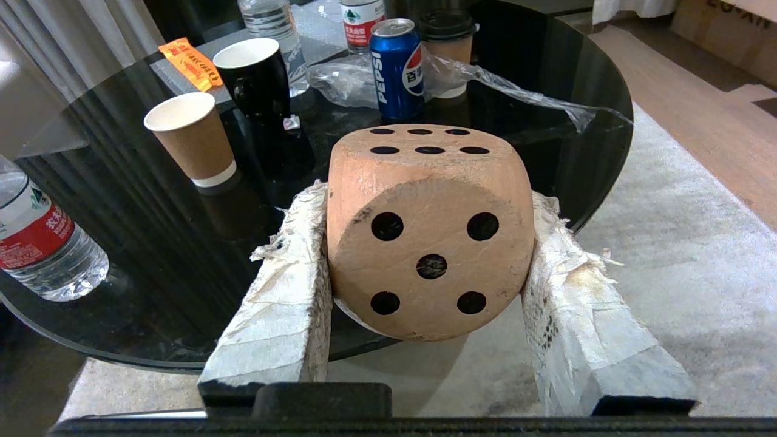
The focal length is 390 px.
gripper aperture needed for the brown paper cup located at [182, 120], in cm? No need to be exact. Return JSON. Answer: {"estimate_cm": 7}
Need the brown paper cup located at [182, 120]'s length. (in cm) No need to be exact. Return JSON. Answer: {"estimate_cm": 11}
